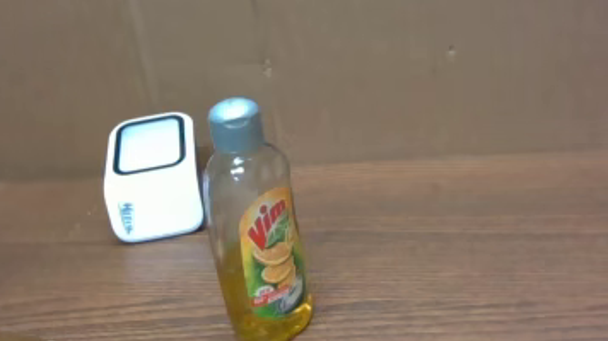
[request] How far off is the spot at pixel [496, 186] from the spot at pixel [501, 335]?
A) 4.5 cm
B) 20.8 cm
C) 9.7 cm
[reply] B
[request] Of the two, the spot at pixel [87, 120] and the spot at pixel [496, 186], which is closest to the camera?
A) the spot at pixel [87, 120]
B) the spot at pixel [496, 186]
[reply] B
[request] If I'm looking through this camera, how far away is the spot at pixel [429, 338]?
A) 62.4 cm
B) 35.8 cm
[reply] B
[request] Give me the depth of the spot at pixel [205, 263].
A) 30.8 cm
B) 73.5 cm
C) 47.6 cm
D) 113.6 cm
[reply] C
